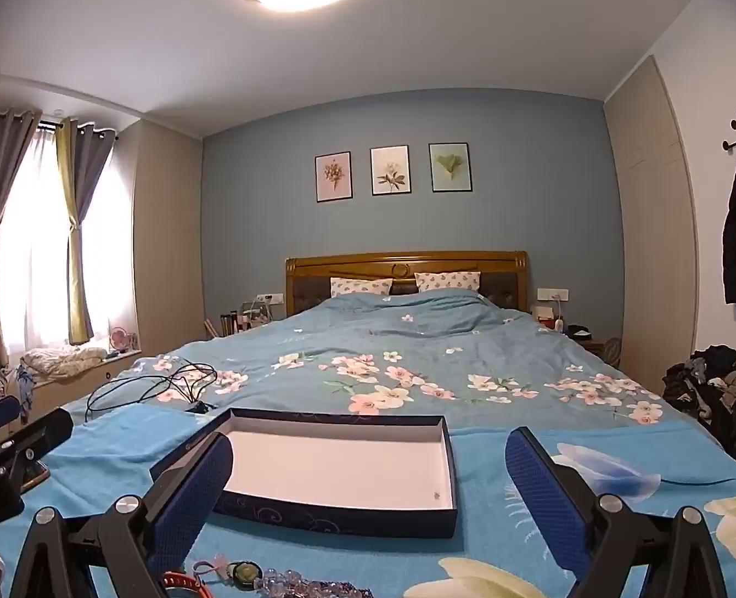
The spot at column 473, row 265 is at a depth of 2.28 m.
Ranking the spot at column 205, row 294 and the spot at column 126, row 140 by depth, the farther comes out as the spot at column 205, row 294.
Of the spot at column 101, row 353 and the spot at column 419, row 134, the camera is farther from the spot at column 419, row 134.
